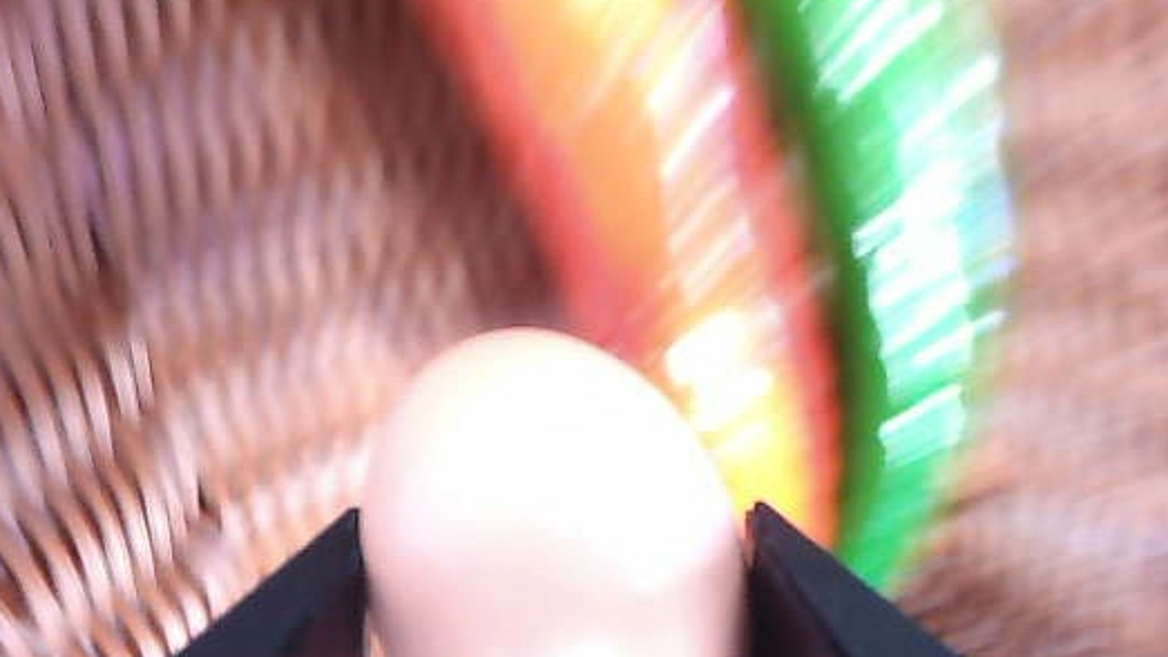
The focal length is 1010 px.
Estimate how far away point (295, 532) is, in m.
0.182
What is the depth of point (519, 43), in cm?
14.2
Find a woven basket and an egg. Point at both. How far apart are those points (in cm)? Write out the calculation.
Woven basket: at (173, 204), depth ~ 16.7 cm
Egg: at (554, 562), depth ~ 10.1 cm
Difference across the image ~ 7.6 cm
Depth difference = 16.7 - 10.1 = 6.6 cm
Total distance = sqrt(difference across the image**2 + depth difference**2) = sqrt(7.6**2 + 6.6**2) = 10.1 cm
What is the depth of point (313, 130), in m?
0.169
